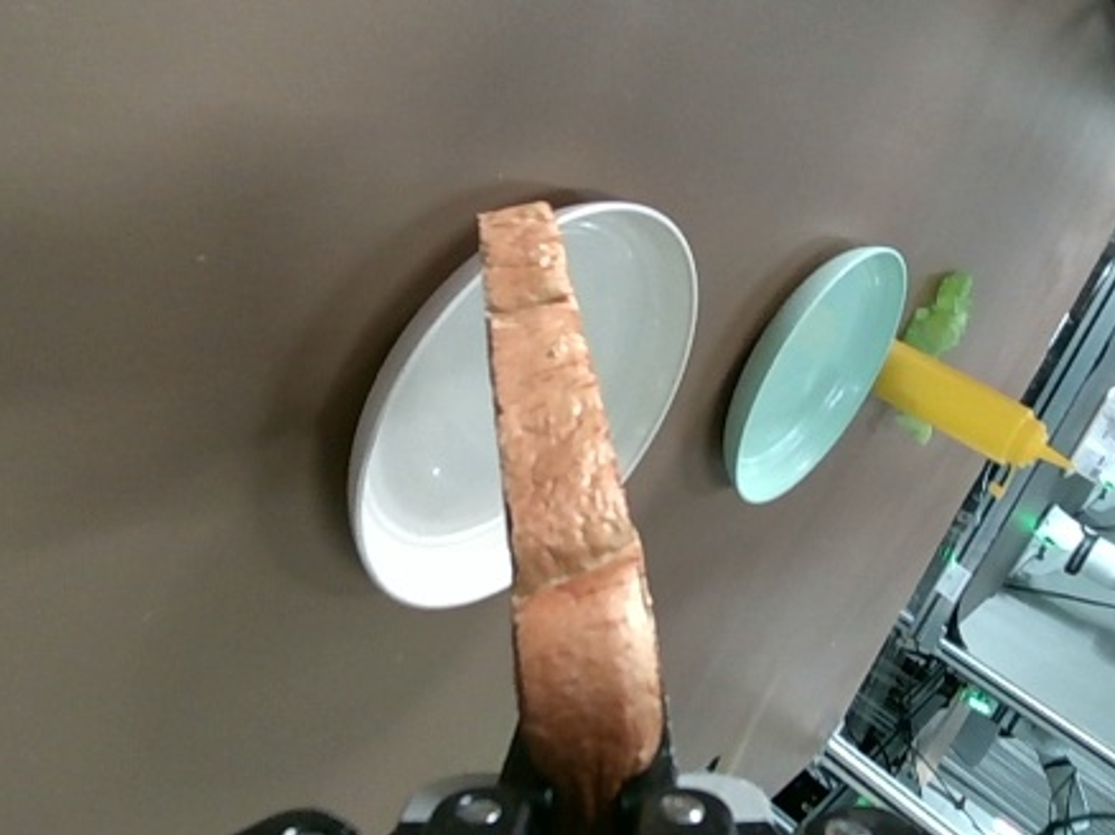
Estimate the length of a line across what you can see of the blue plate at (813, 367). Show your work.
Actual span: about 19.0 cm
Edge pixels: (741, 493), (881, 248)
Span in pixels = sqrt((881 - 741)^2 + (493 - 248)^2) = 282 px
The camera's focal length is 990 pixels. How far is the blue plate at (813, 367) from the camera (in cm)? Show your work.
Depth = focal length * actual span / span in pixels = 990 * 19.0 / 282 = 66.7 cm
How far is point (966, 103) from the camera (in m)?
0.703
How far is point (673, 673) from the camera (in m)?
0.825
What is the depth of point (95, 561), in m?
0.311
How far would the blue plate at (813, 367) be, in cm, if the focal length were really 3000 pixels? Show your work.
Depth = focal length * actual span / span in pixels = 3000 * 19.0 / 282 = 202.1 cm
